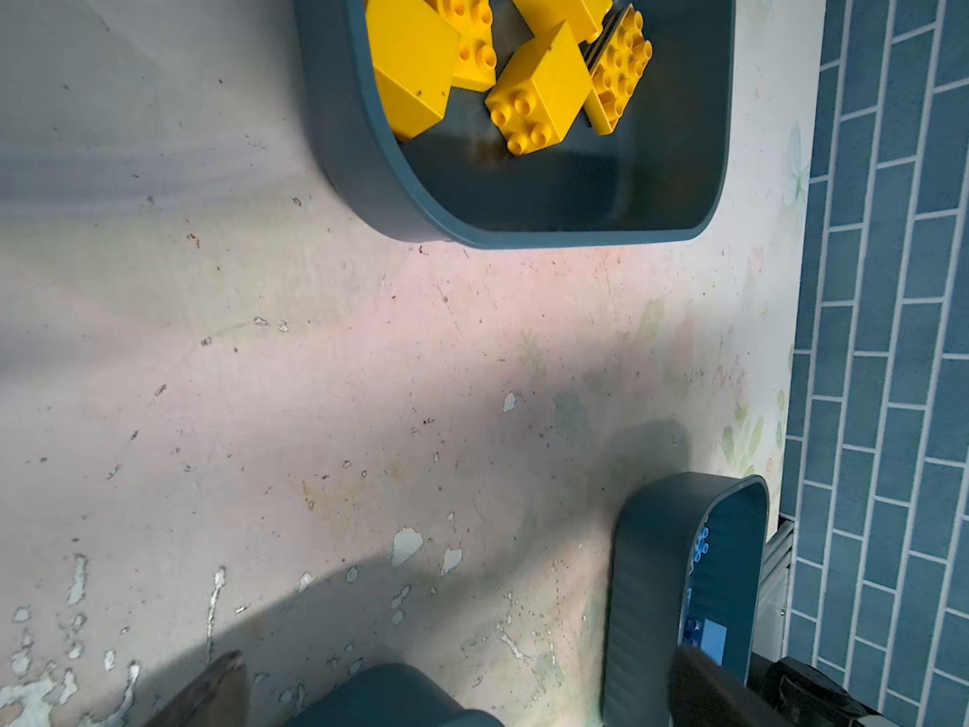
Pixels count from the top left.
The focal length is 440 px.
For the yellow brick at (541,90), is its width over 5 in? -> no
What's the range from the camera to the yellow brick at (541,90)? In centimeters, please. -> 21.0
